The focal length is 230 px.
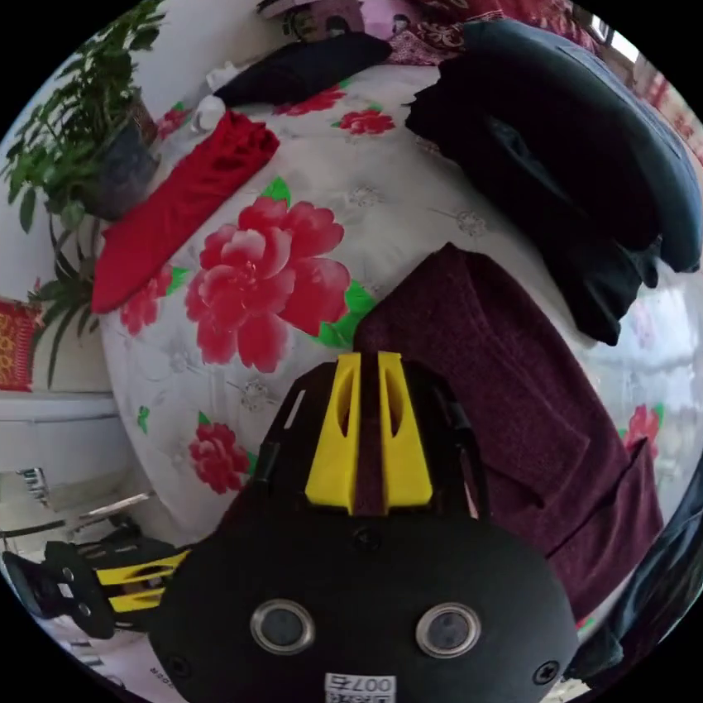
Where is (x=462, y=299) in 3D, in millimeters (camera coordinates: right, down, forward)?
(86, -41, 166)

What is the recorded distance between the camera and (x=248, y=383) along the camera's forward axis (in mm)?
222

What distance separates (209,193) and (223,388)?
0.274m

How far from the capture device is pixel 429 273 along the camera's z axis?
6.93 inches

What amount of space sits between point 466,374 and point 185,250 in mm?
367

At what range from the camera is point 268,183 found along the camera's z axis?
246 millimetres

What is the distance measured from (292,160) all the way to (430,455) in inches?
14.05

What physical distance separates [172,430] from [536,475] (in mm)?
403

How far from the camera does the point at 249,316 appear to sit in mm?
226

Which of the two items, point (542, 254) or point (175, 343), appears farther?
point (175, 343)

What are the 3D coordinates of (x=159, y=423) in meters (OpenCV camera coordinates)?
(-0.258, 0.092, 0.239)

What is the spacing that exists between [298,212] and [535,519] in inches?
15.96

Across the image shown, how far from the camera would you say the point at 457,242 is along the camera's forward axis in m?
0.200

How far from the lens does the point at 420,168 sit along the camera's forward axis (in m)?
0.218

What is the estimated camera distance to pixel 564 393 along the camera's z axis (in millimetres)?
152

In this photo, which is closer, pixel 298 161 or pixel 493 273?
pixel 493 273

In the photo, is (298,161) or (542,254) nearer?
(542,254)

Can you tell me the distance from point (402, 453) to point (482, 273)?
0.559 ft

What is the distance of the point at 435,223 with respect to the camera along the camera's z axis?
0.680 feet

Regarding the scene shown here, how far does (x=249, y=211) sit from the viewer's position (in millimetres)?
244

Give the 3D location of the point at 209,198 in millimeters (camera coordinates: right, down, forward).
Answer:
(-203, -218, 255)
